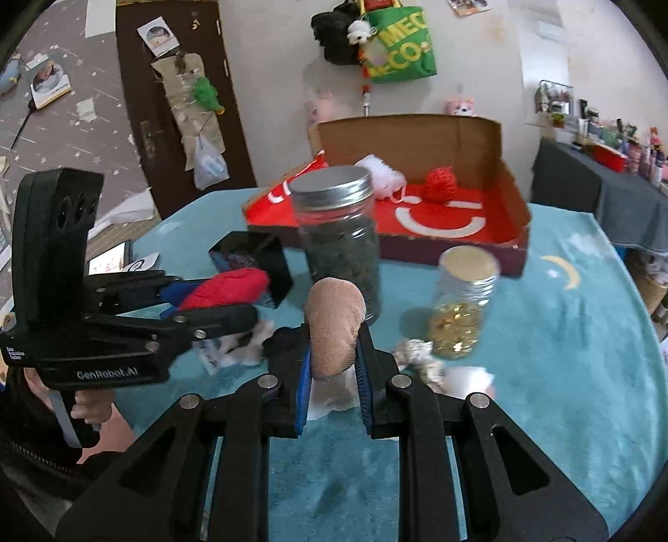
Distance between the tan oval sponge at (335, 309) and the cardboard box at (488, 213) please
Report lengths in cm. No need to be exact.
34

